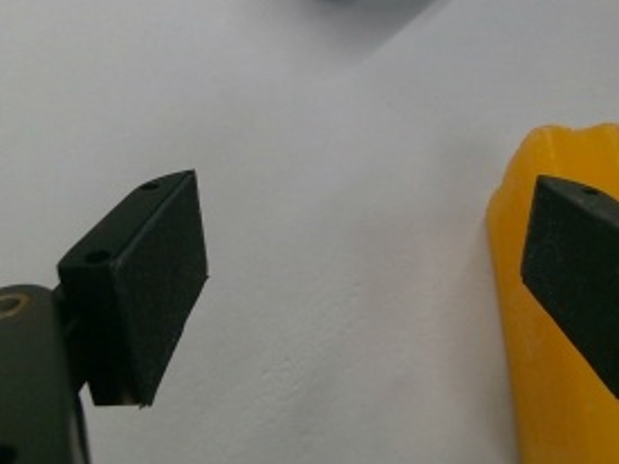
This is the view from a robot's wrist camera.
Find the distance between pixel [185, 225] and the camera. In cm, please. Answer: Looks like 9.9 centimeters.
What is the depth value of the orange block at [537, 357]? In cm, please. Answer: 15.5 centimeters, roughly.
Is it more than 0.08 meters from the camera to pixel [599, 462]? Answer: Yes
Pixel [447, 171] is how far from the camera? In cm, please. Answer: 22.0 centimeters from the camera.
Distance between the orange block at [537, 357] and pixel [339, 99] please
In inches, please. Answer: 5.8 inches
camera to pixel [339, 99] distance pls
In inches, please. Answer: Somewhere near 9.4 inches.
